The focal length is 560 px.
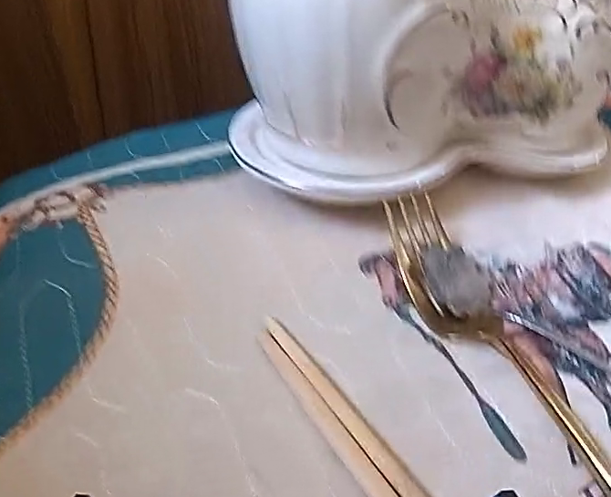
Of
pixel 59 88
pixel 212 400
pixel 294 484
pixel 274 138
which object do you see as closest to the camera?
pixel 294 484

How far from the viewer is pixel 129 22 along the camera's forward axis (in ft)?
1.418

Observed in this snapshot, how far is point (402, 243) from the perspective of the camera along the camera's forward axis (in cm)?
21.3

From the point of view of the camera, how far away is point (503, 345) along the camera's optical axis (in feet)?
0.576

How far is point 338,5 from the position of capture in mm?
165

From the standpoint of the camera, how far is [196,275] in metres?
0.200

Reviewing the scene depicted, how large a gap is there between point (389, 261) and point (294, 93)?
7.1 cm

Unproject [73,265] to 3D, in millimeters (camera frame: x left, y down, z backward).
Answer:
(88, 4, -201)

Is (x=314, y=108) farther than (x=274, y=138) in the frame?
No

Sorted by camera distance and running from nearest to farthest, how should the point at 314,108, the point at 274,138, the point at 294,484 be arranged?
the point at 294,484, the point at 314,108, the point at 274,138

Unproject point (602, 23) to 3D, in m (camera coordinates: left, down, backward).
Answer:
(-0.117, -0.096, -0.191)

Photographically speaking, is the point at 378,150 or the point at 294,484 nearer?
the point at 294,484

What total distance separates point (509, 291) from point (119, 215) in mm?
157

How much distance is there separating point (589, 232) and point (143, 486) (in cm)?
20.5

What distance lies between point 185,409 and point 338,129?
112mm

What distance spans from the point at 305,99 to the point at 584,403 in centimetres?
13.8

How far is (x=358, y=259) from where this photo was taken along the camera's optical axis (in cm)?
20.9

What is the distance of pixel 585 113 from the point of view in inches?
8.65

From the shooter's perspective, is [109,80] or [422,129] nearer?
[422,129]

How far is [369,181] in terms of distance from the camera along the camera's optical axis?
213mm

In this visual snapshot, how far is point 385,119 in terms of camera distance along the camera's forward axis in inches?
7.70

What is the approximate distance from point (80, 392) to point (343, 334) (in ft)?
0.282

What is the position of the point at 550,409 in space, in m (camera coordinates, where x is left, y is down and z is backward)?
(-0.075, 0.046, -0.155)
